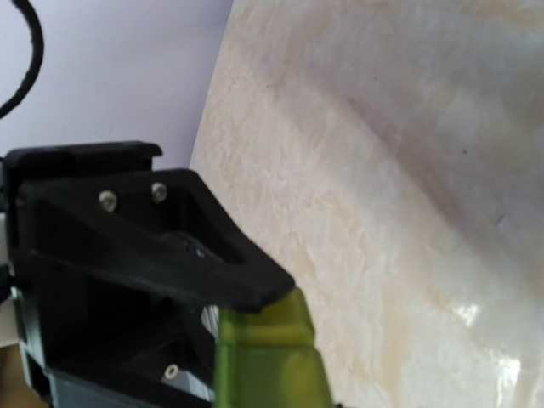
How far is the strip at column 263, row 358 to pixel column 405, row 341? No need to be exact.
5 inches
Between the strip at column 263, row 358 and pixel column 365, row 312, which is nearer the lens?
the strip at column 263, row 358
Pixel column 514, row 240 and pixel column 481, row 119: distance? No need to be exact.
2 inches
